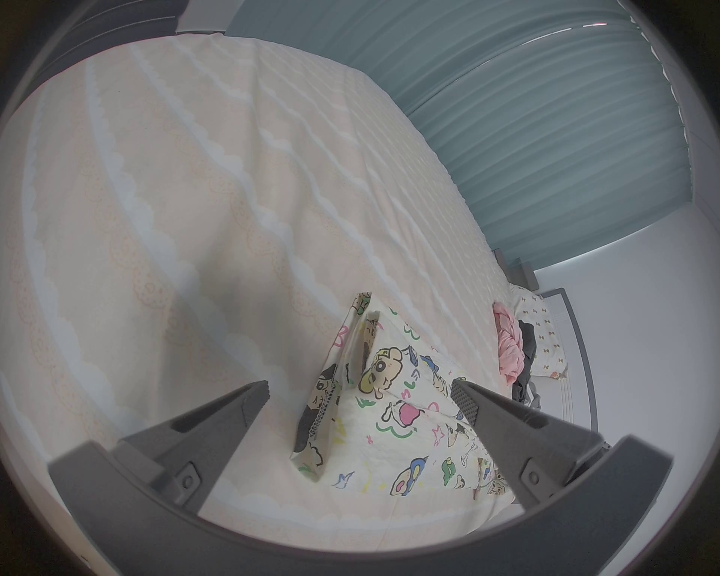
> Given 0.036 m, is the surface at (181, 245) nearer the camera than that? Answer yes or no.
No.
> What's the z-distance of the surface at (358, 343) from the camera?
About 0.150 m.
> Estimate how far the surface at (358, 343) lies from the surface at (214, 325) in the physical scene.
About 0.101 m.
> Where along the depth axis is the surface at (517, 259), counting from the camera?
About 1.525 m.
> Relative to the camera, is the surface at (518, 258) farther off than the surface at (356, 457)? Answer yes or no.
Yes.
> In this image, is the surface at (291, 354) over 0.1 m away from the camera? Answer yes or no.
Yes.
